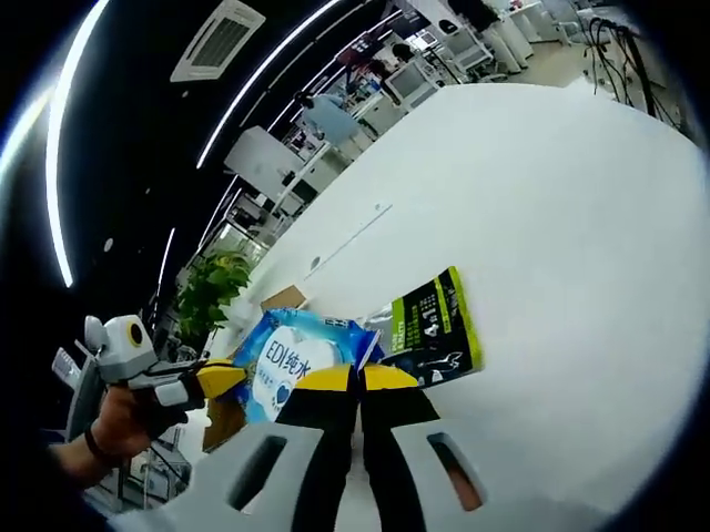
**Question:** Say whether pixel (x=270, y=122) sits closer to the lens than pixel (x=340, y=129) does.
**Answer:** No.

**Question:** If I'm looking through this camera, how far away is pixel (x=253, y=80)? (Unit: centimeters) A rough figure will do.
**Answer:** 269 cm.

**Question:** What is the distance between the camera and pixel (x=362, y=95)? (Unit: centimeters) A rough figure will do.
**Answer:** 464 cm.

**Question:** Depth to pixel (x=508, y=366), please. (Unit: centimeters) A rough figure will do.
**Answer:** 14 cm.

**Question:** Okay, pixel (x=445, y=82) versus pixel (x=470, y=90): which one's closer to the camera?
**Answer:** Pixel (x=470, y=90).

